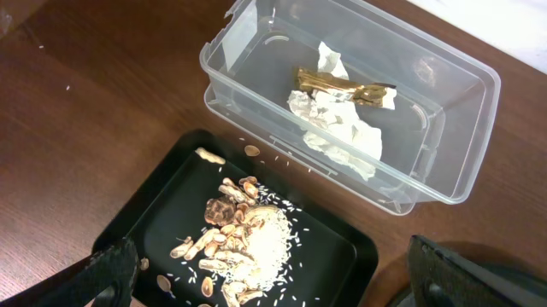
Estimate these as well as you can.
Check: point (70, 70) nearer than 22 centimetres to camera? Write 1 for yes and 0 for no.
0
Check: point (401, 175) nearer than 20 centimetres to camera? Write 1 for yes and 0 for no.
0
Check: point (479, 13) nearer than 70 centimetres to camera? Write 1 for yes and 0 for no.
1
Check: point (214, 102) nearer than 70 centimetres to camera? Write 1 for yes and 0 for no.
1
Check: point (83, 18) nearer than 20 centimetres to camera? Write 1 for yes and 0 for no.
0
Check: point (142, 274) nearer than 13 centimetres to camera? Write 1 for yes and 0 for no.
0
